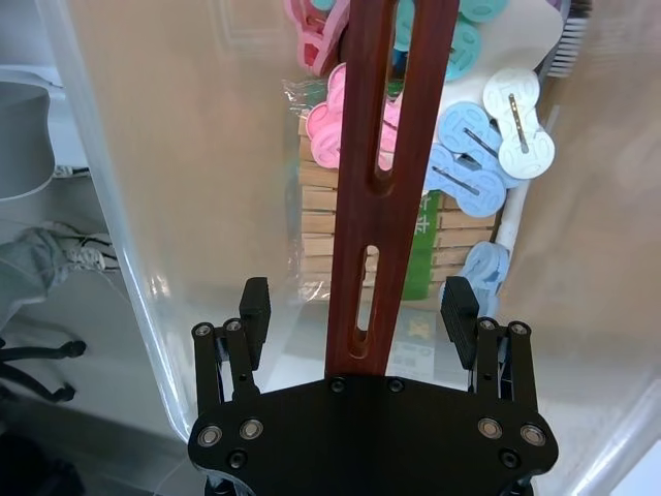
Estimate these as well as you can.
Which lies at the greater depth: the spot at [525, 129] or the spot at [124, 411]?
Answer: the spot at [124, 411]
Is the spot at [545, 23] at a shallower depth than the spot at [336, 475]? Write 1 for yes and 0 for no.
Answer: 0
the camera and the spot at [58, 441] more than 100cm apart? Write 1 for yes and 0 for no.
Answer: 1
